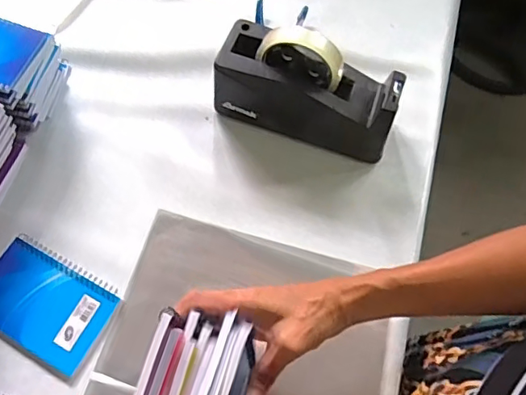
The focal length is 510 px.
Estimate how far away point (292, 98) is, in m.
0.528
